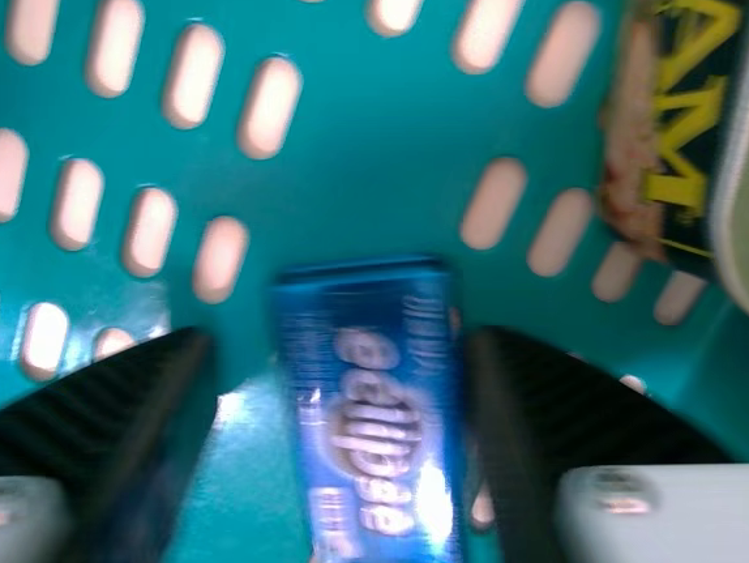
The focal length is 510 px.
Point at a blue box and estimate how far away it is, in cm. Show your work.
Position in the image: (373, 422)
Edges: (295, 435), (459, 414)
Span in pixels = √((459 - 295)² + (435 - 414)²) = 165 px
True span ≈ 4.0 cm
Distance from the camera = focal length · true span / span in pixels = 510 · 4.0 / 165 = 12.4 cm
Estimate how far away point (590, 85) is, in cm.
11.3
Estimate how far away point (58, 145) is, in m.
0.114
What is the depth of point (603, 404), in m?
0.092
